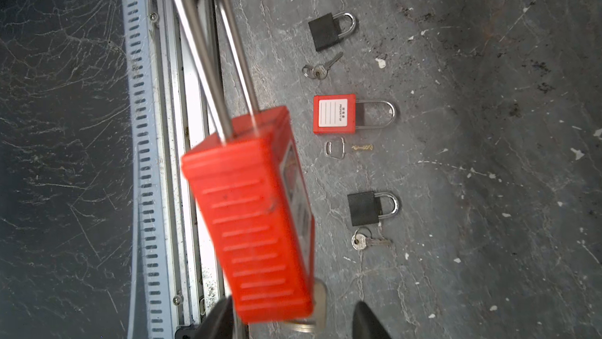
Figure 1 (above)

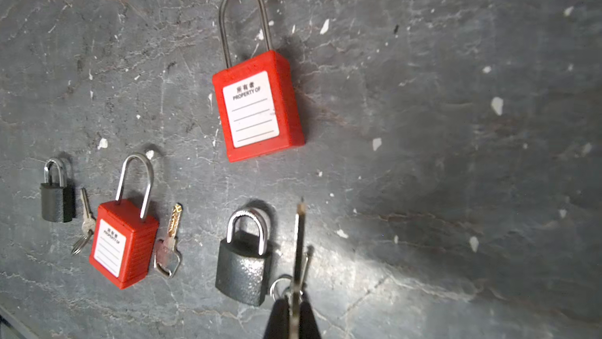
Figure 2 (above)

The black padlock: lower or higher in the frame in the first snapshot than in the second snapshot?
higher
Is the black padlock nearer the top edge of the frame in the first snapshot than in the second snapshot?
yes
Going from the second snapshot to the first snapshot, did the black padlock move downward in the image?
no
